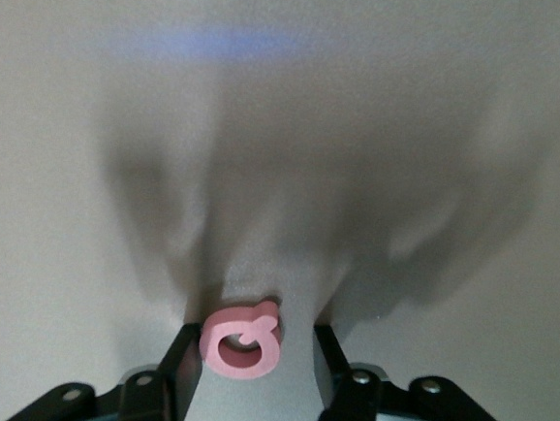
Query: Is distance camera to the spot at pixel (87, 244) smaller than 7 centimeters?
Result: no
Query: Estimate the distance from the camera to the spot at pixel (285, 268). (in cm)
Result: 14.3 centimeters
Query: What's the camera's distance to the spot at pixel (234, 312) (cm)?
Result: 14.9 centimeters
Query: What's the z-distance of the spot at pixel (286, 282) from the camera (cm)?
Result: 14.6 centimeters
